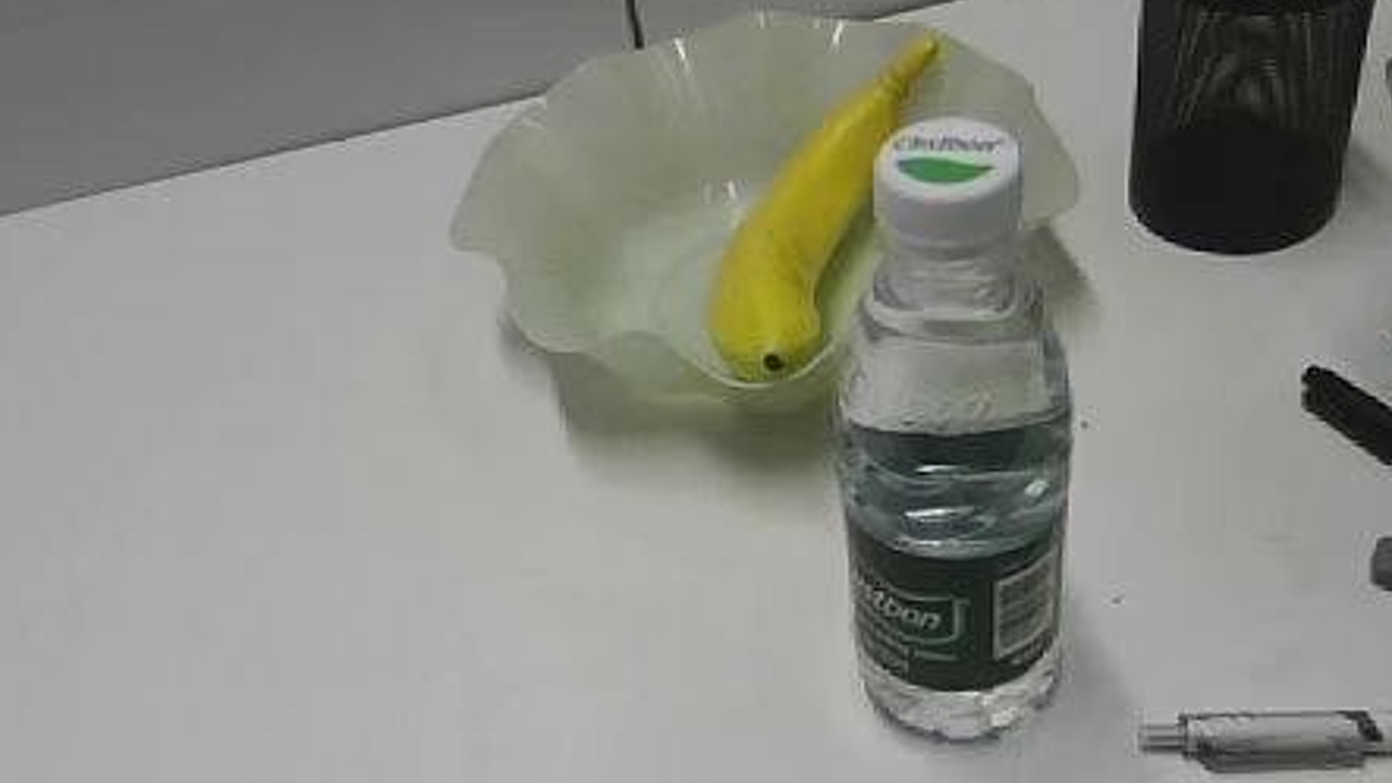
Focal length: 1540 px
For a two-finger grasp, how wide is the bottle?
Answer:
about 5.5 centimeters
